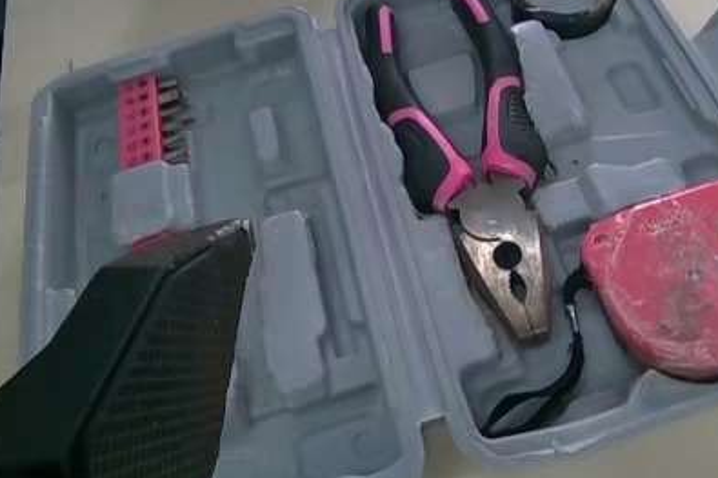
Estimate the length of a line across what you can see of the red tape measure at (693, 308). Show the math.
Physical span ≈ 5.7 cm
Edge pixels: (658, 197), (715, 377)
Span in pixels = sqrt((715 - 658)^2 + (377 - 197)^2) = 189 px
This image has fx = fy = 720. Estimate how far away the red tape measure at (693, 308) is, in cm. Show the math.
Distance from the camera = focal length * physical span / span in pixels = 720 * 5.7 / 189 = 21.7 cm
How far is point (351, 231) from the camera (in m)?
0.235
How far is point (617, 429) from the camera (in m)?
0.192
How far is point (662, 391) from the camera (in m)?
0.197
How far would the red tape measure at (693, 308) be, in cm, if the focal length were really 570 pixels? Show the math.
Distance from the camera = focal length * physical span / span in pixels = 570 * 5.7 / 189 = 17.2 cm
